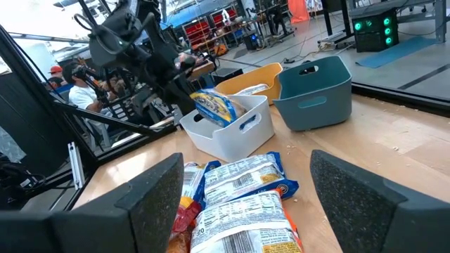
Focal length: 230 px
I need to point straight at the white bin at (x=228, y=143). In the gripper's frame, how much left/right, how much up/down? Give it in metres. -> Left by 0.004 m; down by 0.119 m.
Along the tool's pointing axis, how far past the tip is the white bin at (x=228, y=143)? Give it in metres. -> 0.292 m.
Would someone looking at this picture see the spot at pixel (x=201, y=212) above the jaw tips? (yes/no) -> No.
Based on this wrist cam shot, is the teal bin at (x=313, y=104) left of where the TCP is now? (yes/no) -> No.
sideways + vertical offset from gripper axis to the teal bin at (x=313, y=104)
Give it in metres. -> Right by 0.147 m; down by 0.045 m.
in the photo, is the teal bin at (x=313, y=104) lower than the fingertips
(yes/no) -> No.
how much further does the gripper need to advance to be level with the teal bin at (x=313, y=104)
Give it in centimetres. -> 29.7 cm.
